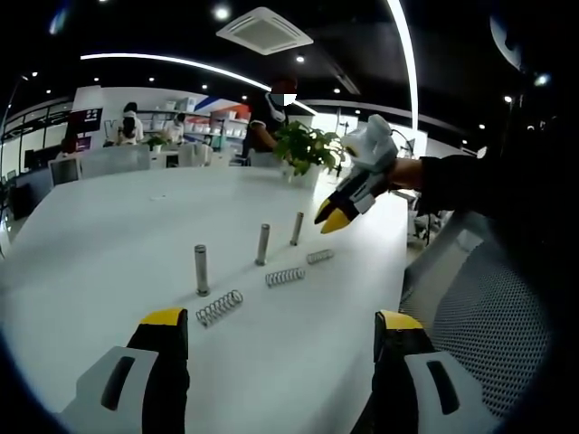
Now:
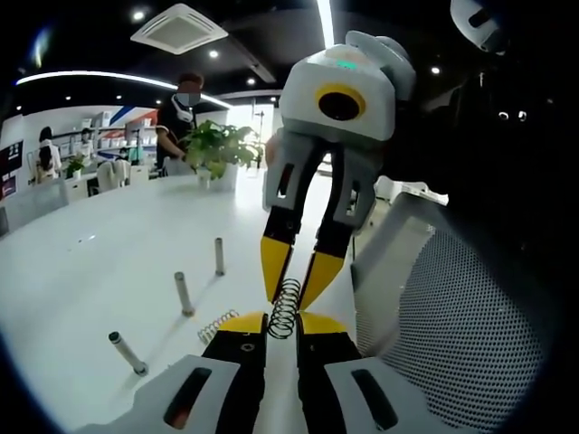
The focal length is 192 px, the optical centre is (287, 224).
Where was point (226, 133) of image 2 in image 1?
[313, 135]
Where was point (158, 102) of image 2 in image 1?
[244, 98]
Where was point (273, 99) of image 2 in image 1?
[358, 111]
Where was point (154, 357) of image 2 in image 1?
[217, 286]
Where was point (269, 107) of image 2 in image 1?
[353, 119]
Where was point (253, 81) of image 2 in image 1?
[339, 91]
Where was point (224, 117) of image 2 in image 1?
[309, 122]
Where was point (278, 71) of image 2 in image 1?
[362, 85]
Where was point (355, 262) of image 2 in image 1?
[410, 267]
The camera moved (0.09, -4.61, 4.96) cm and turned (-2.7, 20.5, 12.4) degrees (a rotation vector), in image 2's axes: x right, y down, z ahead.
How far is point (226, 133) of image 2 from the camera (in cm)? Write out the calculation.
In image 1: (313, 135)
Lens distortion: too large to triangulate
Estimated depth ≈ 72.1 cm
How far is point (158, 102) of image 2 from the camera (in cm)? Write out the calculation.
In image 1: (244, 98)
Lens distortion: too large to triangulate
Estimated depth ≈ 297.1 cm
